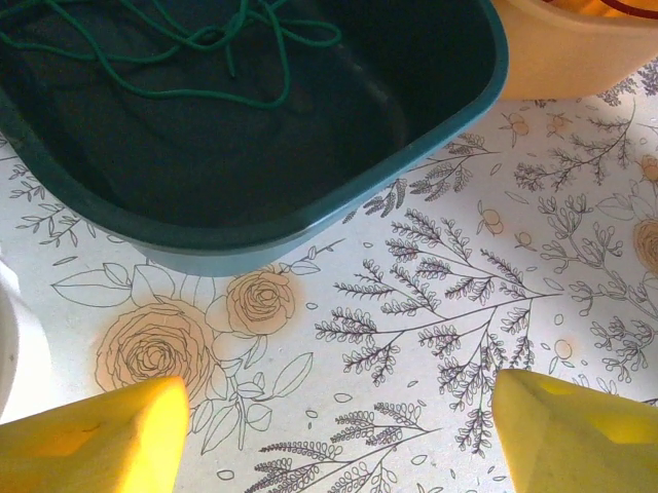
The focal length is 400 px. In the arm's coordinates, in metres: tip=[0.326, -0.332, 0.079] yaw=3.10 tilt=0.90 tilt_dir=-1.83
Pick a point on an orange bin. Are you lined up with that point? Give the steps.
Orange bin: pixel (574, 48)
Where the gripper would land if it went straight down: (296, 404)
Offset right in the image ≈ 0.115 m
Offset up in the image ≈ 0.150 m
Image right, in the arm's axes = (cos(yaw), sin(yaw)) = (cos(3.10), sin(3.10)) = (-0.999, 0.042)
Image up, in the arm's axes = (-sin(yaw), cos(yaw)) = (-0.042, -0.999)
Move = offset right × image right + offset up × image up = 0.115 × (-0.999, 0.042) + 0.150 × (-0.042, -0.999) = (-0.121, -0.145) m
Goal = tip + move = (0.326, -0.332) + (-0.121, -0.145) = (0.205, -0.477) m
Distance to move = √((-0.121)² + (-0.145)²) = 0.189 m
Lined up (within 0.02 m)? 0.189 ≥ 0.02, so no
